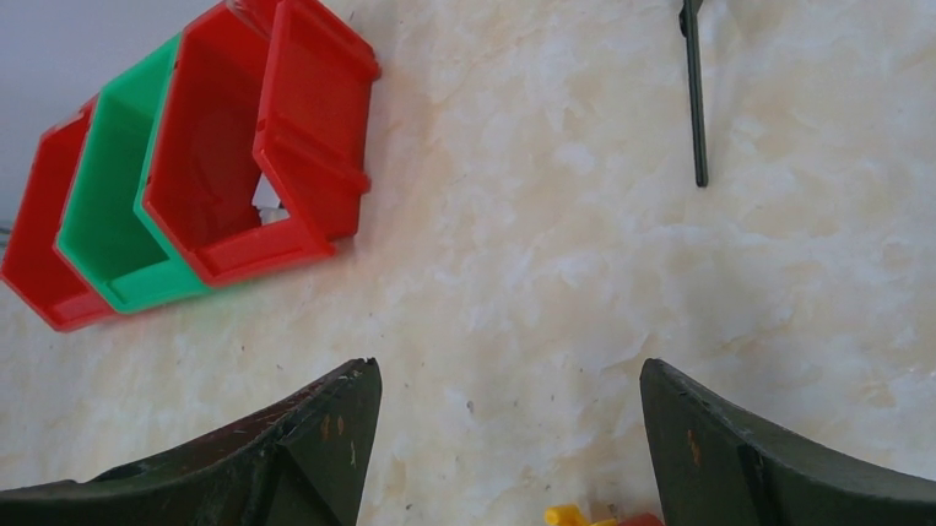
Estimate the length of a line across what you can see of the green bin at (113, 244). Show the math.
Actual size ≈ 18.7 cm
Edges: (111, 81), (139, 311)
Size in the image = √((139 - 111)² + (311 - 81)²) = 232 px
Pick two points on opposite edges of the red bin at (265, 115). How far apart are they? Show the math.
Actual size ≈ 13.5 cm
Edges: (159, 133), (363, 151)
Size in the image = √((363 - 159)² + (151 - 133)²) = 205 px
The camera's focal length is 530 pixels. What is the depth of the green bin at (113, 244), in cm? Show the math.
Distance = focal length × actual size / size in the image = 530 × 18.7 / 232 = 42.7 cm
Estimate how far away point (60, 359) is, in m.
0.53
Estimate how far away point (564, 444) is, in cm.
23.0
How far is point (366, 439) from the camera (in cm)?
13.6
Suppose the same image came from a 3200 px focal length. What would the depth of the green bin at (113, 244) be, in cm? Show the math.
Distance = focal length × actual size / size in the image = 3200 × 18.7 / 232 = 257.9 cm
